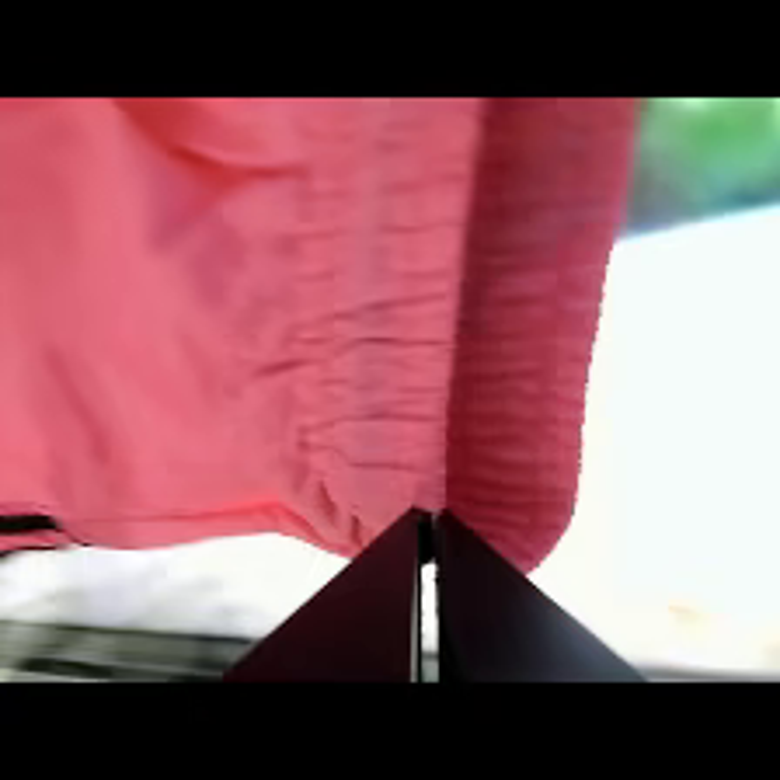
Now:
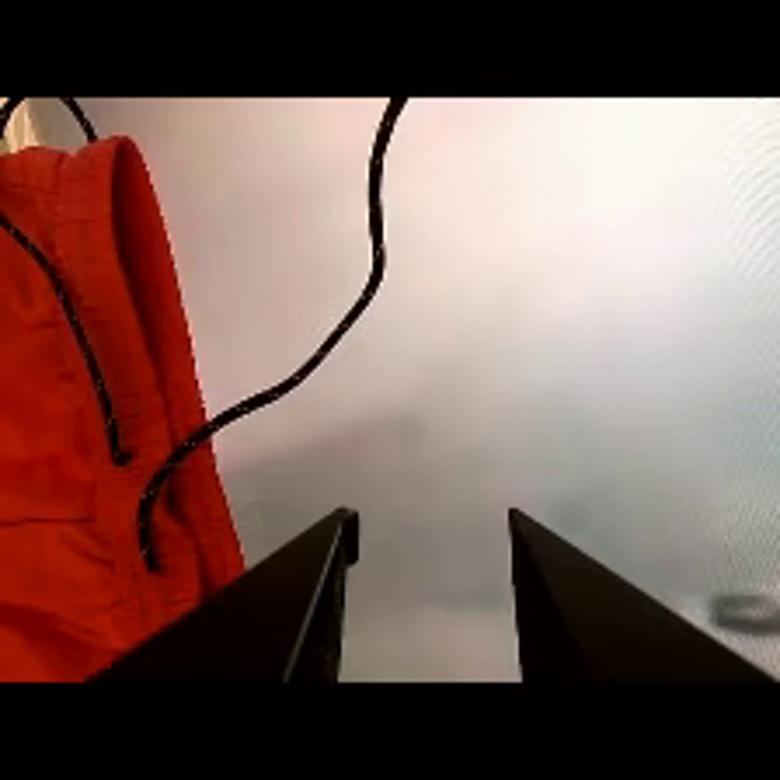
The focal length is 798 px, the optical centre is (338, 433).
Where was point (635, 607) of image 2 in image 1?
on the gripper
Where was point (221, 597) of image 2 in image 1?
on the gripper
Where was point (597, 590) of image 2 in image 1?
on the gripper
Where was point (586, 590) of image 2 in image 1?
on the gripper
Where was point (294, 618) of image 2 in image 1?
on the gripper
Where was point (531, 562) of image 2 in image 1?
on the gripper
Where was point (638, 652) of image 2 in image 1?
on the gripper
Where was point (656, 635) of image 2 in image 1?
on the gripper
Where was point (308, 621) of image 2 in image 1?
on the gripper
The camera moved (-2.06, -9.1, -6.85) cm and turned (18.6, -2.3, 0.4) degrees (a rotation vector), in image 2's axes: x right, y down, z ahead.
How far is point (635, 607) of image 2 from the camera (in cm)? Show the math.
In image 1: it moves with the camera, so can't triangulate
Estimated depth ≈ 11.8 cm
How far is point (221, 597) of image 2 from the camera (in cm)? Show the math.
In image 1: it moves with the camera, so can't triangulate
Estimated depth ≈ 12.3 cm
